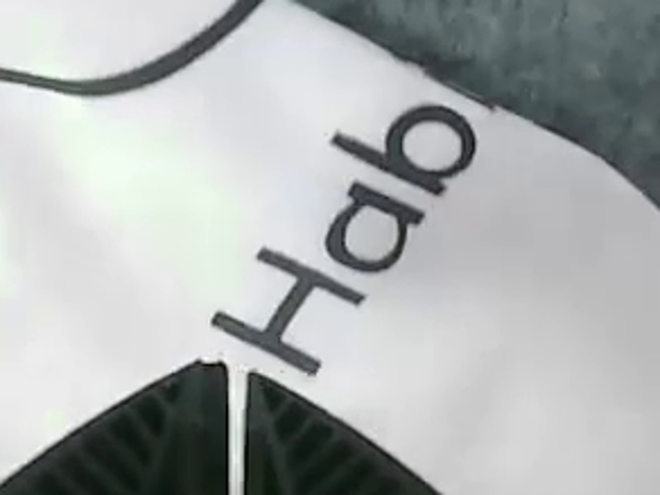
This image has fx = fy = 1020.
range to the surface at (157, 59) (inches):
5.7
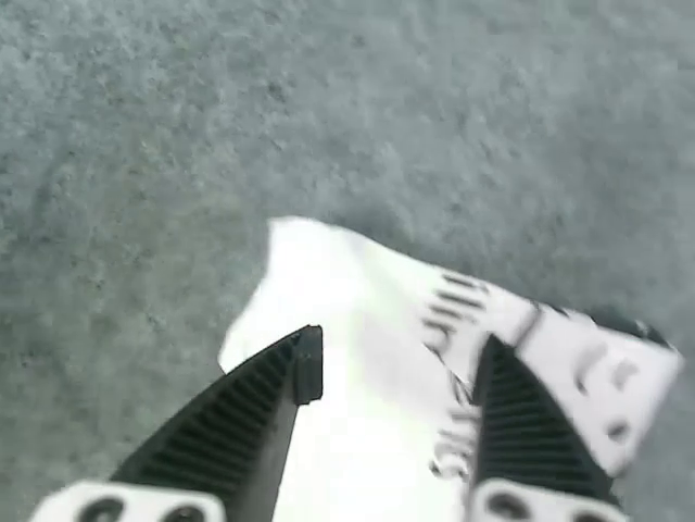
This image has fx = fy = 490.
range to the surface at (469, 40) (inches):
7.0
